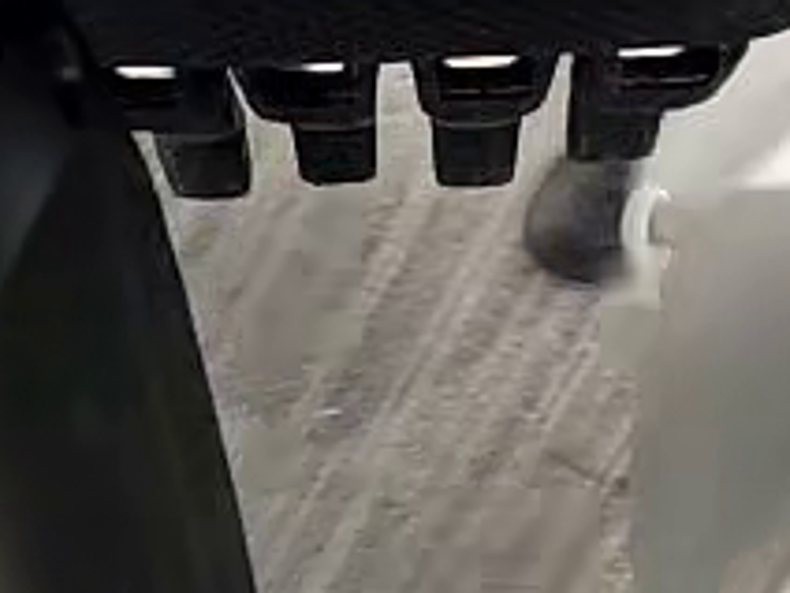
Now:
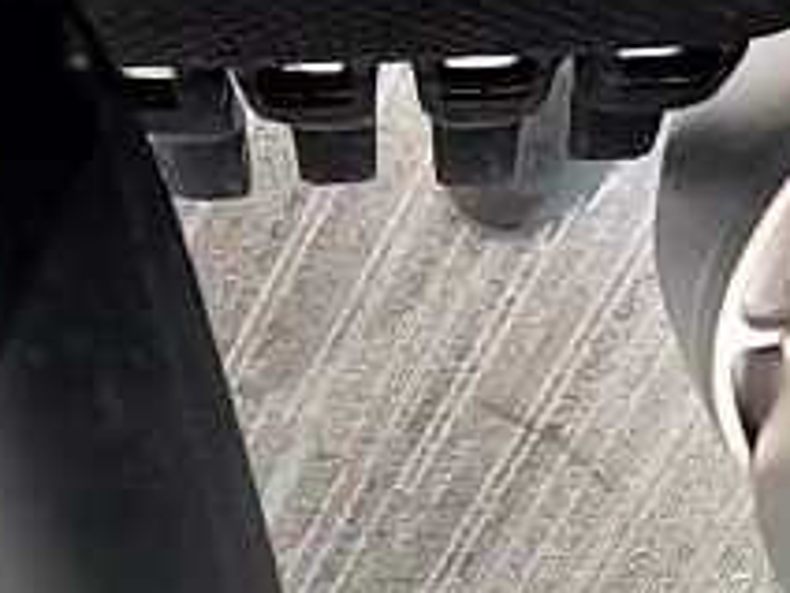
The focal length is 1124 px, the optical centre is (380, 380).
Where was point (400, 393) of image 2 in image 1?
[467, 443]
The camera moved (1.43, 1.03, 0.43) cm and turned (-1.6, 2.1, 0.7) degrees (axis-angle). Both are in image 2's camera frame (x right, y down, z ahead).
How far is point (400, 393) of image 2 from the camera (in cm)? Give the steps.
In image 1: (467, 443)
Lens distortion: small
With the camera's turn undone = (467, 443) rotated by (1.6, -2.1, -0.7) degrees = (426, 411)
Shift in x = 426 - 400 = 26 px
Pixels from centre = 426 - 380 = 46 px
Depth = (focal length * move right - pixels from centre * move ahead) / shift = (1124 * 1.43 - 46 * 0.43) / 26 = (1607.32 - 19.78) / 26 = 1587.54 / 26 = 61.1 cm
